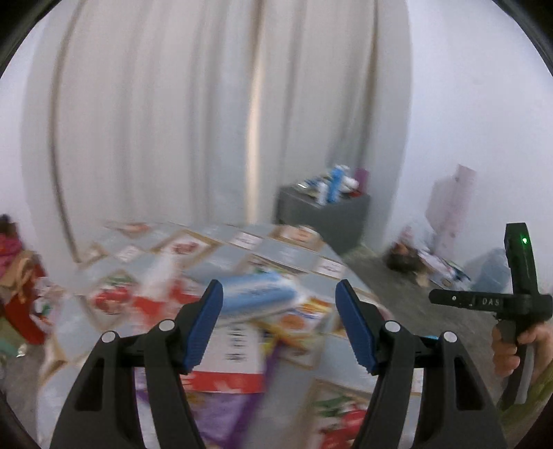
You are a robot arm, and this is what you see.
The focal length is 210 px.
What's the z-distance of the blue-and-white pack from the camera?
about 0.280 meters
Point 151,168 from point 342,126, distance?
about 1.146 meters
Point 201,178 is how far from the table @ 294,255?
about 0.779 meters
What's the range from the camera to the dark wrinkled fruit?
dark wrinkled fruit not visible
As seen in the photo, which lies farther from the camera: point 264,227 or point 425,198?
point 425,198
